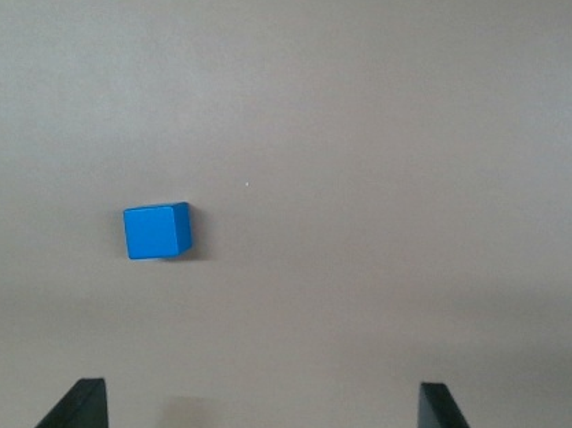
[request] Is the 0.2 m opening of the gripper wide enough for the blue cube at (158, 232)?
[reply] Yes
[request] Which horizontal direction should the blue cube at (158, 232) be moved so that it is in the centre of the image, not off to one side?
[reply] right
